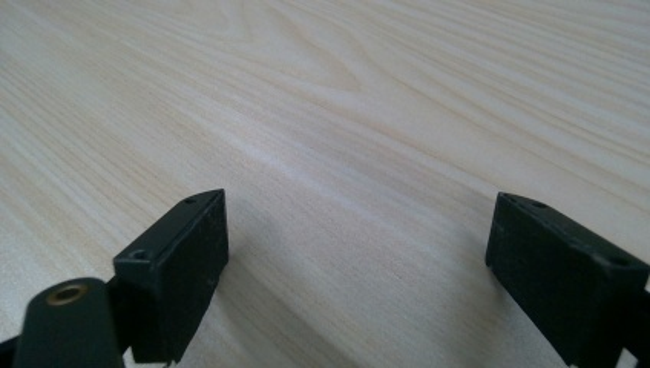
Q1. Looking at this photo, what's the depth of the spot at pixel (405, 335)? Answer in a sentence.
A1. The distance between the lens and the spot at pixel (405, 335) is 0.093 metres.

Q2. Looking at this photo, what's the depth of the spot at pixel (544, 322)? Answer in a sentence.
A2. The distance between the lens and the spot at pixel (544, 322) is 0.070 metres.

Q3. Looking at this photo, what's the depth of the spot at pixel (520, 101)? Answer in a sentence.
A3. The distance between the lens and the spot at pixel (520, 101) is 0.134 metres.

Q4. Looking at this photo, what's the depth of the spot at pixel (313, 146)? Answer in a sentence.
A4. The distance between the lens and the spot at pixel (313, 146) is 0.123 metres.

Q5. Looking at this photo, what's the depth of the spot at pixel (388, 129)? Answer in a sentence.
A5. The distance between the lens and the spot at pixel (388, 129) is 0.127 metres.

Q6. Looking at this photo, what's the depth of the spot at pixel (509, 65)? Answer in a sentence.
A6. The distance between the lens and the spot at pixel (509, 65) is 0.144 metres.

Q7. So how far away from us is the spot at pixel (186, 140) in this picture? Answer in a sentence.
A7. From where the picture was taken, the spot at pixel (186, 140) is about 0.124 metres away.

